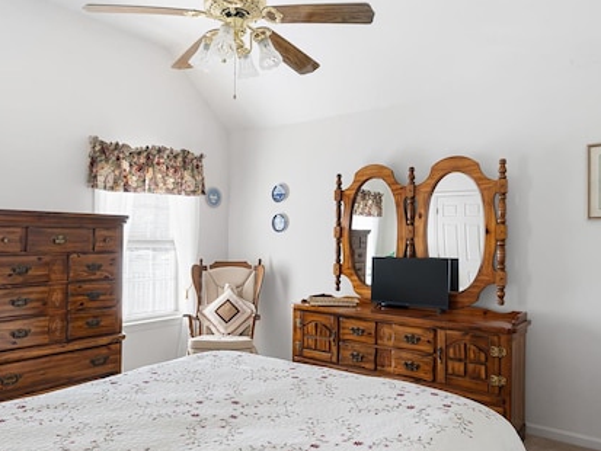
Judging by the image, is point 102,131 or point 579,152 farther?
point 102,131

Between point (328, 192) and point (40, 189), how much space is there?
7.80 ft

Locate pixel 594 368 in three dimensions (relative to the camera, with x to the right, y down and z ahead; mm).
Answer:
(1983, 970, 3264)

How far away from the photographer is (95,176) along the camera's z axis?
13.0 feet

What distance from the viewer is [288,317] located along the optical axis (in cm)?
481

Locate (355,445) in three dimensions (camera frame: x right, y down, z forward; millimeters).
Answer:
(162, 648, 1413)

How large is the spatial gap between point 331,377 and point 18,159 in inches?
111

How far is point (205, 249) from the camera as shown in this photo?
4.99 metres

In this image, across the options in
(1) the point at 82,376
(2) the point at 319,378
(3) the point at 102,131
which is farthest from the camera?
(3) the point at 102,131

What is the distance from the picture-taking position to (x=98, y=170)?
3.95 m

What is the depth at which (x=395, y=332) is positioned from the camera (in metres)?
3.61

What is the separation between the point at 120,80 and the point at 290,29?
1534mm

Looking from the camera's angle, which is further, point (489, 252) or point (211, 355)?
point (489, 252)

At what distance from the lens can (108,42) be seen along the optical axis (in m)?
4.11

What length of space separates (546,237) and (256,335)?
2.90m

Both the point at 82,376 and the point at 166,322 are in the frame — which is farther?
the point at 166,322

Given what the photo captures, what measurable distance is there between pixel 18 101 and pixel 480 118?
341cm

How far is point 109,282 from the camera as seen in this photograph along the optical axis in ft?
11.5

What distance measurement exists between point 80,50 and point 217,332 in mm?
2596

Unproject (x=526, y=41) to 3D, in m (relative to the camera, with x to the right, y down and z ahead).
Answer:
(1.53, -1.24, 3.34)

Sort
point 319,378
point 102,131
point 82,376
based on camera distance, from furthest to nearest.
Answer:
point 102,131 → point 82,376 → point 319,378

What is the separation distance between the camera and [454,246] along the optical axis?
375 cm

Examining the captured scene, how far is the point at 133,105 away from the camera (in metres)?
4.29
